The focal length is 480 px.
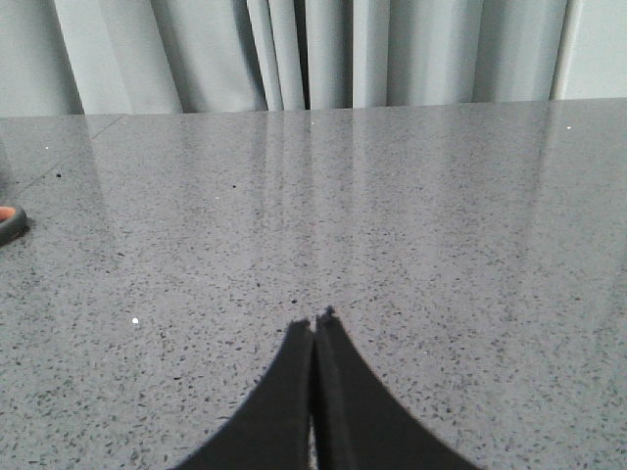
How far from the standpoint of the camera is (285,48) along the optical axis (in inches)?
24.78

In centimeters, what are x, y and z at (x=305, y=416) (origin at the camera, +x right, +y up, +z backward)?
(-0.2, -2.9, -7.4)

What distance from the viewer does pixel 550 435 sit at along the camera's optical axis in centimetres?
18.2

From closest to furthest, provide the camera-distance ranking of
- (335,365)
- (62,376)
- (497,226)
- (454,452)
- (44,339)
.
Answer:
(454,452) → (335,365) → (62,376) → (44,339) → (497,226)

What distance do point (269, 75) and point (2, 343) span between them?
19.17 inches

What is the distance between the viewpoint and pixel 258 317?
249mm

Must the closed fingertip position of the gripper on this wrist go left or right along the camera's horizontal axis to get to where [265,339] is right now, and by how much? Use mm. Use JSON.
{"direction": "left", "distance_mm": 26}

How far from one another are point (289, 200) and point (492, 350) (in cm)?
20.3

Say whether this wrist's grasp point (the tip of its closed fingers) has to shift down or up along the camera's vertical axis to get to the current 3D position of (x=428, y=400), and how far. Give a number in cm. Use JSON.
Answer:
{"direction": "down", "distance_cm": 4.0}

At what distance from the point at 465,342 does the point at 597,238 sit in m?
0.15

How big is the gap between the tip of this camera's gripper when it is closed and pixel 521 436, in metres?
0.11

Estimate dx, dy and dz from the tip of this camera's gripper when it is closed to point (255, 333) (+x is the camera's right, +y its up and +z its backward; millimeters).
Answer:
(-31, -22, -121)

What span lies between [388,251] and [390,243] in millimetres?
10

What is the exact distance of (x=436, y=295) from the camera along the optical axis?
0.26m

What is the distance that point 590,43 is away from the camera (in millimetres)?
600

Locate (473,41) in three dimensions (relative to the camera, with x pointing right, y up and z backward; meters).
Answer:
(0.205, 0.240, -0.634)

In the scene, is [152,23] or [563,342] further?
[152,23]

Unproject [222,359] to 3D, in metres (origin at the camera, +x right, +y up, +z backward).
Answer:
(-0.044, -0.062, -0.223)

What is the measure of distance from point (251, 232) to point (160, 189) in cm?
12.1

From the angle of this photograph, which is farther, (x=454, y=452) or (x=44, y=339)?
(x=44, y=339)

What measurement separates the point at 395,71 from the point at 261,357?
53.6 cm

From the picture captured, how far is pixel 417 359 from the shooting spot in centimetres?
21.8

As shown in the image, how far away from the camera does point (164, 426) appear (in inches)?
7.51

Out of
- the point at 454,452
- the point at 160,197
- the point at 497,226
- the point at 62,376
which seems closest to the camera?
the point at 454,452

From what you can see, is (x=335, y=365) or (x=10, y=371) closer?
(x=335, y=365)

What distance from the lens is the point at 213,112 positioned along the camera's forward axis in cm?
69.2

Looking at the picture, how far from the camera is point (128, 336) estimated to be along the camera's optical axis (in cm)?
24.0
